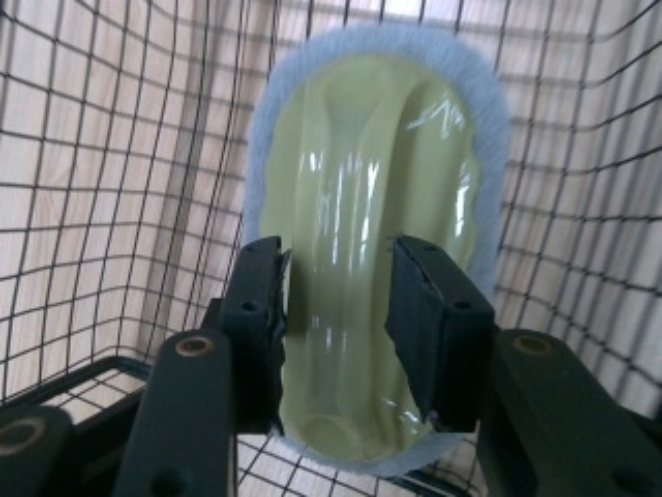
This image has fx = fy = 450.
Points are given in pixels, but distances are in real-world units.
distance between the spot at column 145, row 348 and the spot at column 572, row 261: 16 cm.
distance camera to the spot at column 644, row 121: 14 cm.
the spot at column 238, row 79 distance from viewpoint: 16 cm.
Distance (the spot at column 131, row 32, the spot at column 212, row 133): 5 cm.
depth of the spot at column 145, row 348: 18 cm.
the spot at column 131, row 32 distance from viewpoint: 17 cm.
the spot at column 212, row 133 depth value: 16 cm.
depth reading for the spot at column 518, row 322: 15 cm.
